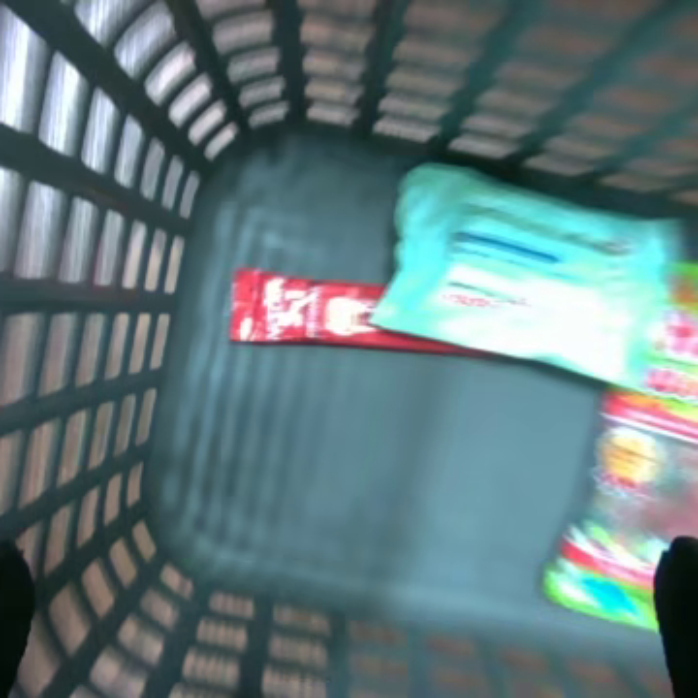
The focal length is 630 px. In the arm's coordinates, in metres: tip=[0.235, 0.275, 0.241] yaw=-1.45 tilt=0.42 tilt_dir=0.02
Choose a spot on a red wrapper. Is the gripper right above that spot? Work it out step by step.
Red wrapper: pixel (291, 309)
Going straight down, the gripper lands at: (323, 400)
Offset right in the picture ~ -0.017 m
Offset up in the picture ~ 0.045 m
Picture right, in the arm's axes = (cos(yaw), sin(yaw)) = (cos(-1.45), sin(-1.45)) = (0.121, -0.993)
Picture up, in the arm's axes = (-sin(yaw), cos(yaw)) = (0.993, 0.121)
Move = offset right * picture right + offset up * picture up = -0.017 * (0.121, -0.993) + 0.045 * (0.993, 0.121) = (0.043, 0.022) m
Goal = tip + move = (0.235, 0.275) + (0.043, 0.022) = (0.278, 0.297) m
Distance to move = sqrt(0.043**2 + 0.022**2) = 0.048 m
Lined up (within 0.02 m)? 0.048 >= 0.02, so no
